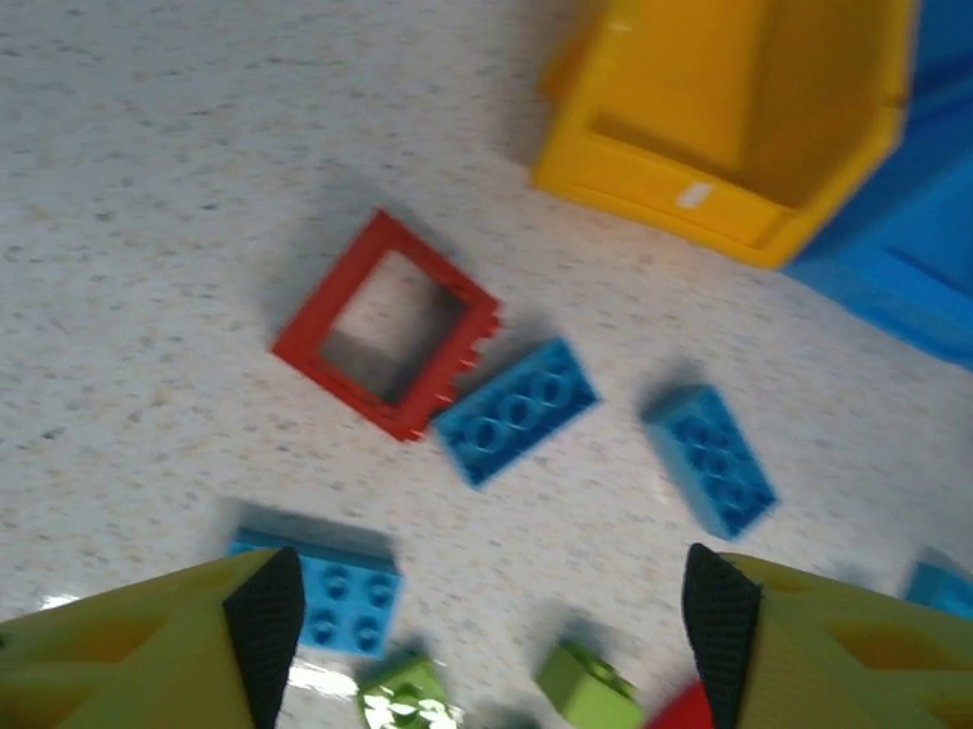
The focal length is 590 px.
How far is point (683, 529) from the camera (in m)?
0.276
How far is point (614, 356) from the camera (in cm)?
26.8
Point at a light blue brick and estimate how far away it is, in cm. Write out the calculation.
Pixel: (697, 439)
Opposite edges: (670, 392), (747, 527)
Span in pixels = sqrt((747 - 670)**2 + (527 - 392)**2) = 155 px
Real span ~ 6.8 cm
Depth = focal length * real span / span in pixels = 590 * 6.8 / 155 = 25.9 cm
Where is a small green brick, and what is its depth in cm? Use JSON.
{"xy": [589, 694], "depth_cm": 22.8}
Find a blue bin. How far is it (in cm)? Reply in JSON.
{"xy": [893, 258], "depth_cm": 24.3}
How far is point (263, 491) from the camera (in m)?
0.225
